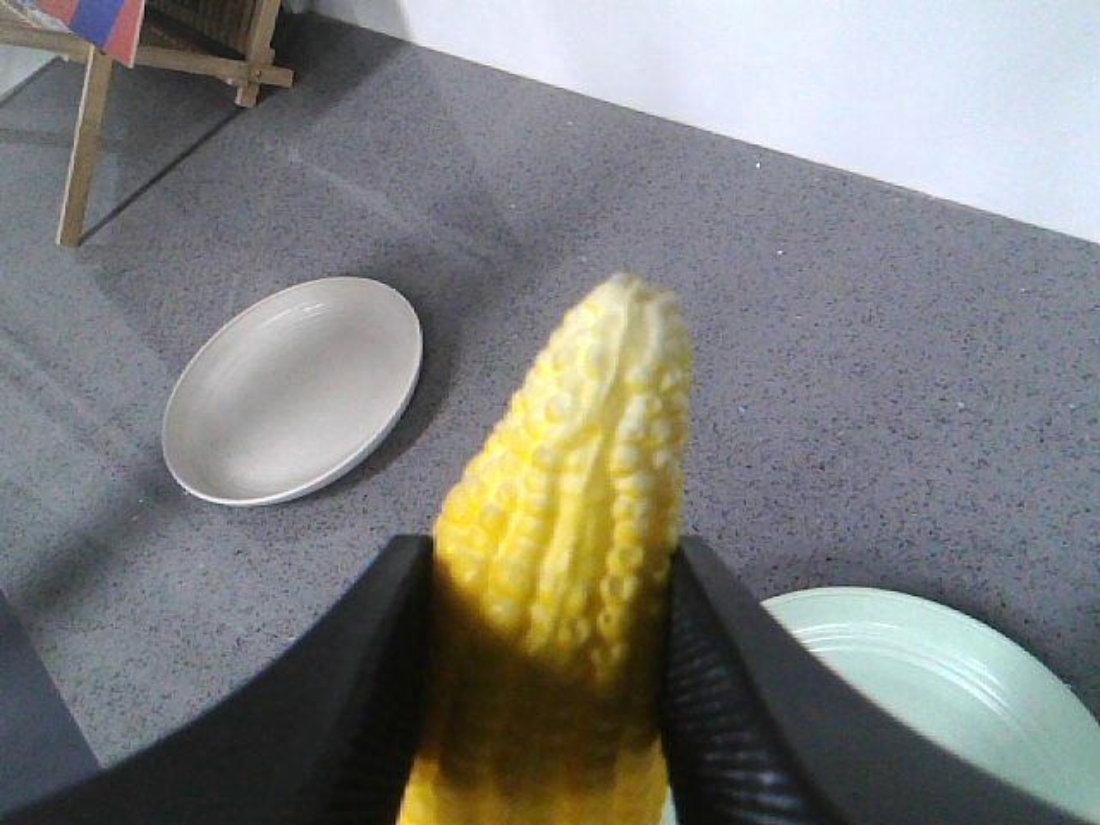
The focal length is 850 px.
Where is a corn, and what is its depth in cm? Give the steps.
Location: (559, 523)
Edges: (436, 545), (669, 559)
Size in the image = √((669 - 436)² + (559 - 545)²) = 233 px
True size ≈ 2.9 cm
Distance = focal length × true size / size in the image = 850 × 2.9 / 233 = 10.6 cm
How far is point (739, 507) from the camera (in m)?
0.45
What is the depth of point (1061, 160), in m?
0.48
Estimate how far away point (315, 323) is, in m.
0.64
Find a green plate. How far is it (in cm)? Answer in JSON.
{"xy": [965, 686], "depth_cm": 36.0}
